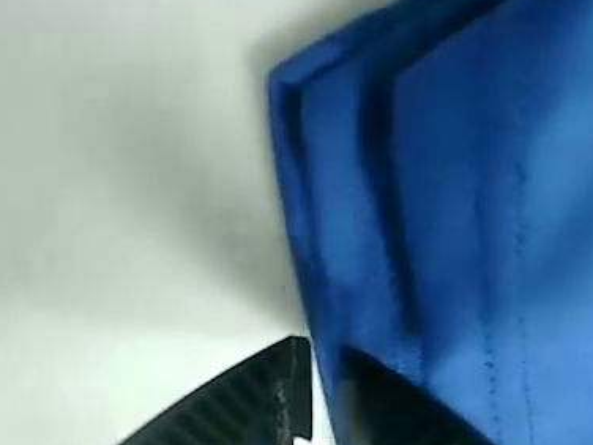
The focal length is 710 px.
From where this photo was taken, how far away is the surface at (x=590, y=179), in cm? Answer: roughly 11.4 cm
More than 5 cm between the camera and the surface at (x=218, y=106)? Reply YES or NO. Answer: YES
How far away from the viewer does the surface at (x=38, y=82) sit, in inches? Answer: roughly 4.6 in
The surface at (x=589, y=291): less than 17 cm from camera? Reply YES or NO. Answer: YES
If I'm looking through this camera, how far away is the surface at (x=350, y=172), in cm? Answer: roughly 11.5 cm
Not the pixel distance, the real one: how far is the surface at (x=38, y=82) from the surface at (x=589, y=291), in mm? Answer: roughly 97 mm
